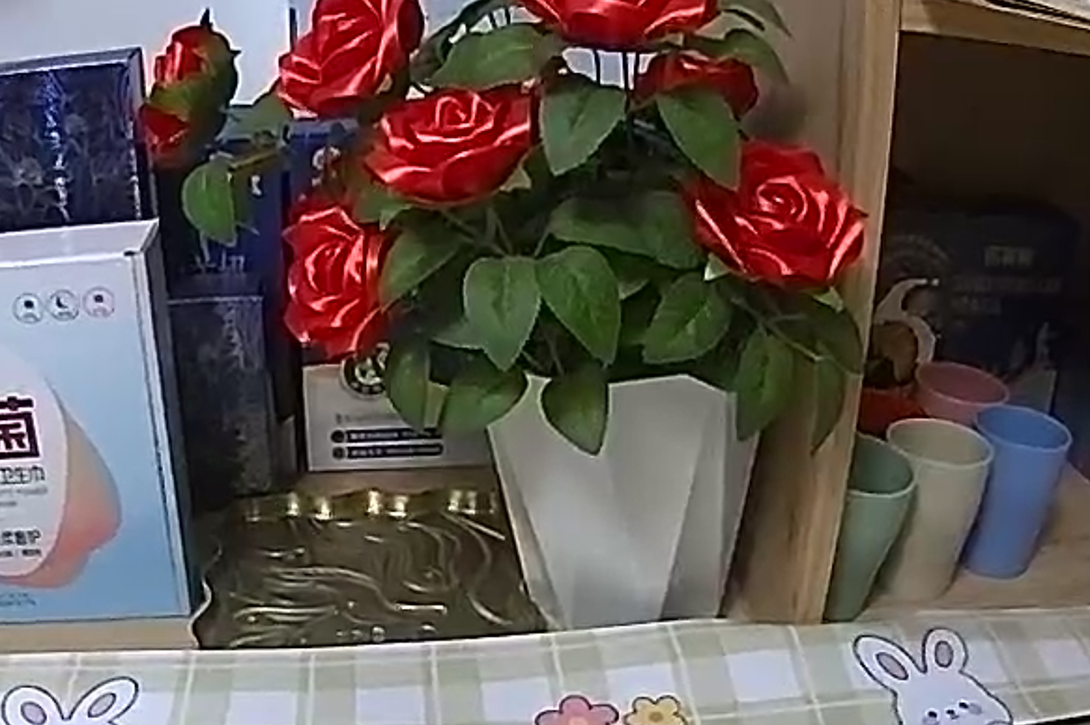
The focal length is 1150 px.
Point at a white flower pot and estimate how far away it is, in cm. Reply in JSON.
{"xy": [621, 533], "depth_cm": 60.7}
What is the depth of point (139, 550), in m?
0.678
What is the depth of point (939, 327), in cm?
75.9
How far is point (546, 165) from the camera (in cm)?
45.0
